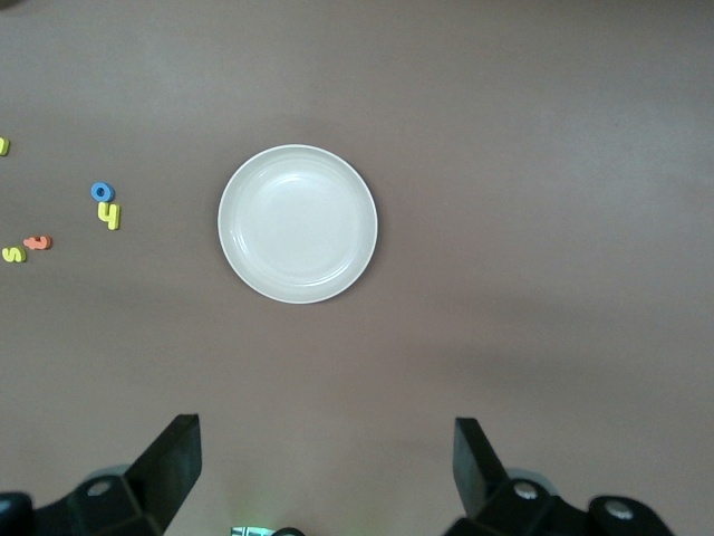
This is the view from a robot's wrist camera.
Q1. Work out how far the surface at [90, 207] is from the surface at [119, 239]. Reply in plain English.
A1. Estimated: 0.055 meters.

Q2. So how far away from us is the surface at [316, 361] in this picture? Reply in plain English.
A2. Depth: 0.607 meters.

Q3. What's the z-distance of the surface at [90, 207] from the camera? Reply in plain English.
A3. The camera is 0.563 meters from the surface at [90, 207].

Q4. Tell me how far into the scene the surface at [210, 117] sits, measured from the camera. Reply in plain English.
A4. Its depth is about 0.536 meters.

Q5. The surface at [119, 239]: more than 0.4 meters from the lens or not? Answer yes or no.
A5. Yes.

